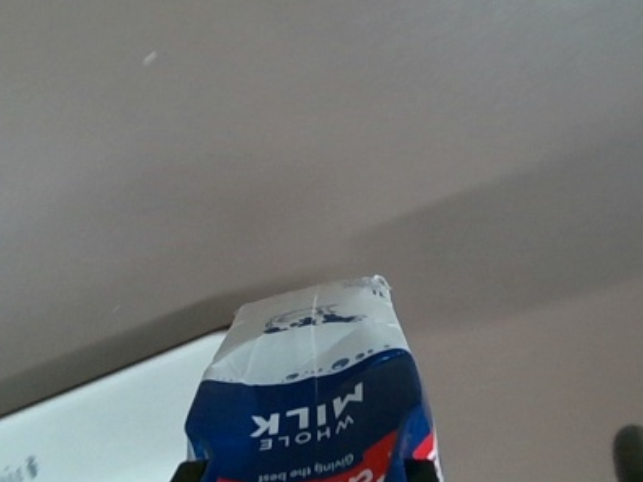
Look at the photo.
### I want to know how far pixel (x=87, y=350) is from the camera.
About 420 millimetres.

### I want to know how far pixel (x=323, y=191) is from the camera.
About 391 millimetres.

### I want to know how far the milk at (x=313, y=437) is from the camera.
About 144 millimetres.

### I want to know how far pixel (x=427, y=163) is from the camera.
About 385 millimetres.

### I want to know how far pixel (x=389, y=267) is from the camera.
About 401 millimetres.

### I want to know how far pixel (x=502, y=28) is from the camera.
About 366 millimetres.

